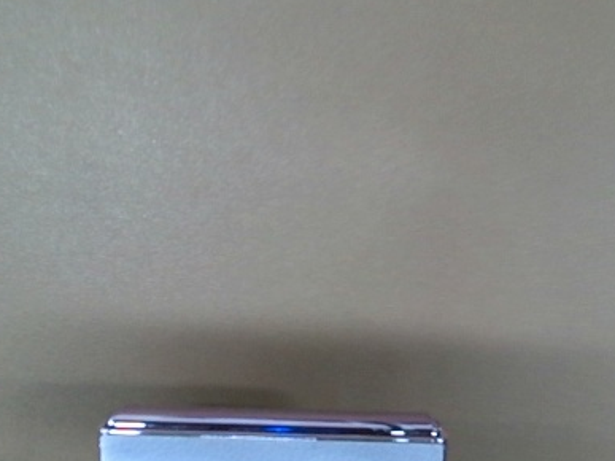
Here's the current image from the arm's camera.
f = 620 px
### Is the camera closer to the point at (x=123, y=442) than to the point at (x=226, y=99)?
Yes

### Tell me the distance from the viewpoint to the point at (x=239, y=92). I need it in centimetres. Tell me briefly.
About 17.5 cm from the camera.

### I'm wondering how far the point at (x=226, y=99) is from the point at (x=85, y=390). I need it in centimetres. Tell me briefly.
Best guess: 9.0 cm.

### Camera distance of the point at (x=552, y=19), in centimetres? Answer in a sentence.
The point at (x=552, y=19) sits about 18.3 cm away.

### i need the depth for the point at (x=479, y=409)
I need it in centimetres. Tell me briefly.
17.7 cm, roughly.

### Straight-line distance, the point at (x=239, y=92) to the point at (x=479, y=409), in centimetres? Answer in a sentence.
It's about 11.4 cm.

